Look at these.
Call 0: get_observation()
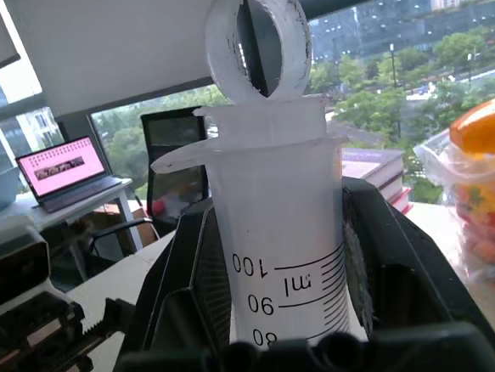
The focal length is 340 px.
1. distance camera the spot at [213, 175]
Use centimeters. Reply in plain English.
About 8.5cm from the camera.
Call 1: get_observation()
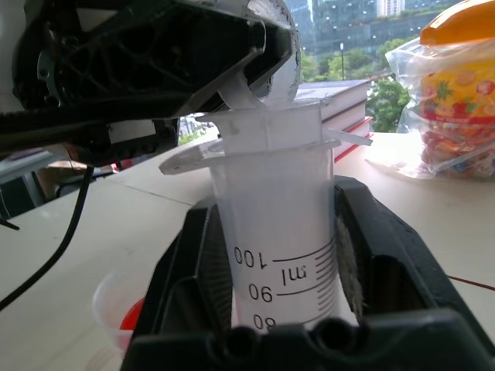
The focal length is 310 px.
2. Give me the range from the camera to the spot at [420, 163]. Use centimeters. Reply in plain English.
About 43.9cm.
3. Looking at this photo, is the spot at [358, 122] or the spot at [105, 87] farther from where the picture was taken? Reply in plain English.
The spot at [358, 122].
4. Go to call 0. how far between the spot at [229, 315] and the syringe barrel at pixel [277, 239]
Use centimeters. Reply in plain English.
About 2.2cm apart.
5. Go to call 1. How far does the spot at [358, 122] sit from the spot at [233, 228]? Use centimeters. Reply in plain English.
Roughly 60.7cm in a straight line.
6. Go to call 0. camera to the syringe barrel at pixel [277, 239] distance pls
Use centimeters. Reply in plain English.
Estimated at 8.0cm.
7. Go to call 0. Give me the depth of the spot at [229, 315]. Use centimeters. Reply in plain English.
8.2cm.
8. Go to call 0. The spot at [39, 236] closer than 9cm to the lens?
No.
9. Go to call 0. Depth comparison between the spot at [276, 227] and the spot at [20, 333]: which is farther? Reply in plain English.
The spot at [20, 333], I'd say.
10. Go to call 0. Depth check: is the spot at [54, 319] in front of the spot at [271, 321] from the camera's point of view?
No.
